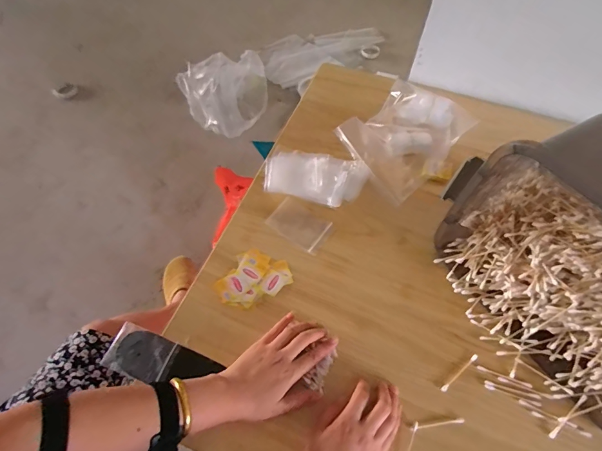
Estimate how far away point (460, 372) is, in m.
0.512
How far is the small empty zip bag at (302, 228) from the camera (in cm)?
63.9
